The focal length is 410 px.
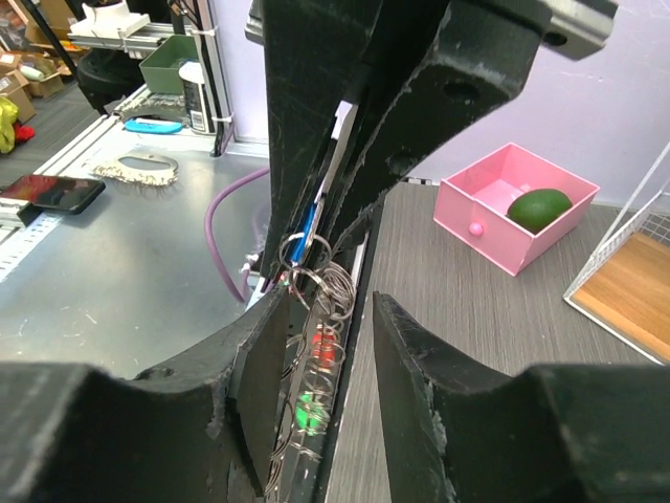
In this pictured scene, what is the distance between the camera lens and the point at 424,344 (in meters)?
0.094

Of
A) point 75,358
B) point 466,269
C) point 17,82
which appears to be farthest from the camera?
point 17,82

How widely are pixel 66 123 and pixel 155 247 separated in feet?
7.861

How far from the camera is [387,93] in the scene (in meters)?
0.103

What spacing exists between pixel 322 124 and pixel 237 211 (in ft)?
1.813

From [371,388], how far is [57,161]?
0.686 m

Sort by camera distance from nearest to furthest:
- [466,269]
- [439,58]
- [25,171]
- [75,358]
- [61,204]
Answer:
[439,58] < [75,358] < [466,269] < [61,204] < [25,171]

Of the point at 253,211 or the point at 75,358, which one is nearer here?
the point at 75,358

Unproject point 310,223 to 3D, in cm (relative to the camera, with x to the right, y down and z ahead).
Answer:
(-0.9, -0.9, 14.3)

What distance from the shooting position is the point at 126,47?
1.107 meters

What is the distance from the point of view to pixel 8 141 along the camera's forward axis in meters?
2.166

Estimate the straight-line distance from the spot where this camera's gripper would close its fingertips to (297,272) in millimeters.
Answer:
16

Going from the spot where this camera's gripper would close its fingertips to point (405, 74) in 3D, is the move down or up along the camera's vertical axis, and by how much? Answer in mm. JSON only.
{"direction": "up", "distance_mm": 57}

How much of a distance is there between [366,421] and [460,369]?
14.61 inches

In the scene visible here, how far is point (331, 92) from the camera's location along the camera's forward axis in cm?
9.7

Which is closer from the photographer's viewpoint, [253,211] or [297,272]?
[297,272]

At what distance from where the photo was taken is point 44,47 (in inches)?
111.12

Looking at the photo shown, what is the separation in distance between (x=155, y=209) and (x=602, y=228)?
68.8 centimetres

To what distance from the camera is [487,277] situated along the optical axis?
54.9 cm

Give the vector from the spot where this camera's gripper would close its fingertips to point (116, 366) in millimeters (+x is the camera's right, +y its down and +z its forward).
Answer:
(-243, 110, 305)

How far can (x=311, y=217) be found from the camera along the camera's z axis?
142 mm

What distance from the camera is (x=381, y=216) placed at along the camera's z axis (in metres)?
0.636

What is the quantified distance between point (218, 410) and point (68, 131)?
2.838 meters

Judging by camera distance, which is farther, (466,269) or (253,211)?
(253,211)

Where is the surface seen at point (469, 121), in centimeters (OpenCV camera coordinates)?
(3.0, -3.0, 9.4)

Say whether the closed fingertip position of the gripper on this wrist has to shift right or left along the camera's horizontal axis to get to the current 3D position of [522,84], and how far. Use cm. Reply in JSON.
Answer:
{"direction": "right", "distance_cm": 4.0}

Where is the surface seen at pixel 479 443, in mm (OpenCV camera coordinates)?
(17, 23, 48)
